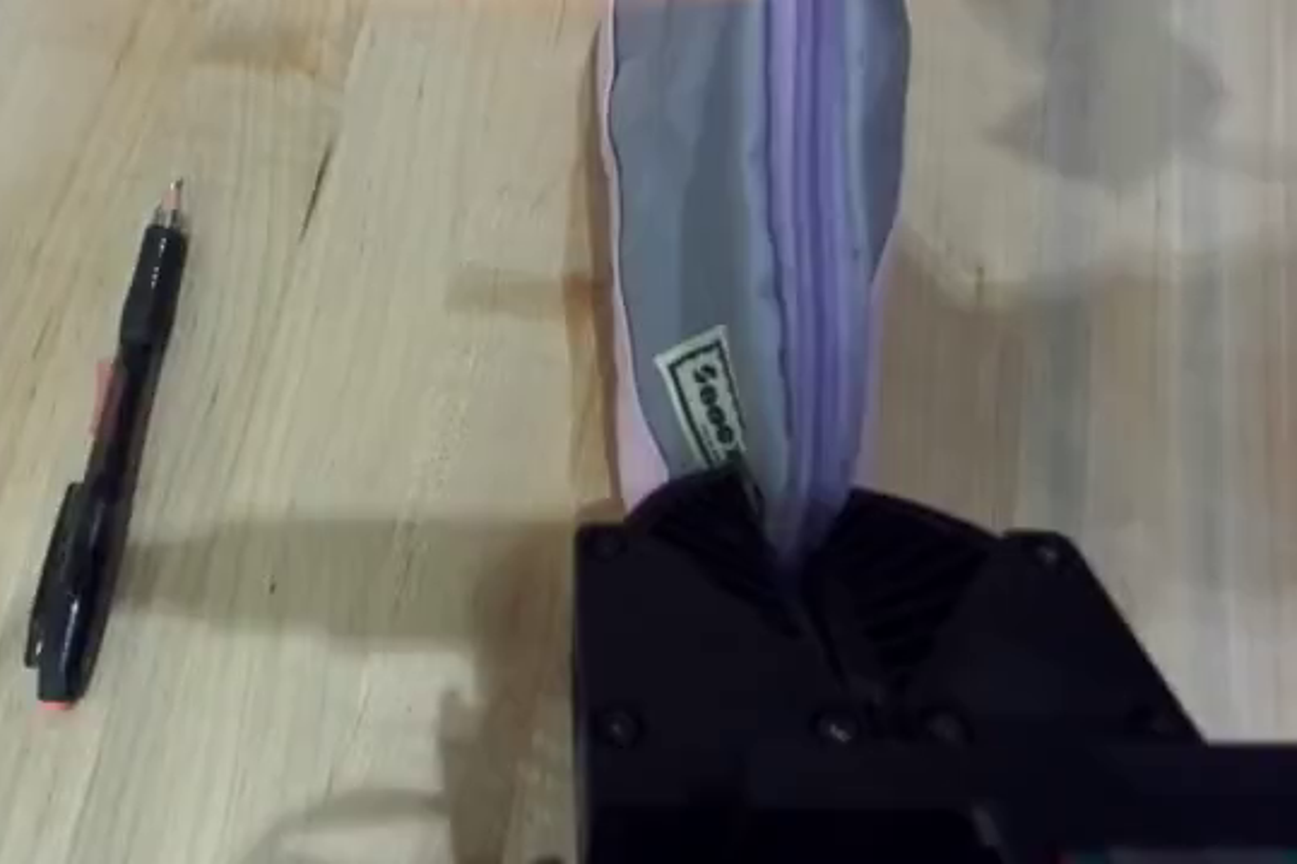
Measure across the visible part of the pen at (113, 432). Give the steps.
True size ≈ 14.6 cm
Endpoints: (46, 704), (176, 181)
Apparent size = √((176 - 46)² + (704 - 181)²) = 539 px
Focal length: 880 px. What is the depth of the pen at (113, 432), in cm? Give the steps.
Depth = focal length × true size / apparent size = 880 × 14.6 / 539 = 23.8 cm
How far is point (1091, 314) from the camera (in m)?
0.288
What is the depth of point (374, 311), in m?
0.255
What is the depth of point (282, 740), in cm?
22.7
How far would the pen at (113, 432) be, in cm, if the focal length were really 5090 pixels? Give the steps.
Depth = focal length × true size / apparent size = 5090 × 14.6 / 539 = 137.9 cm
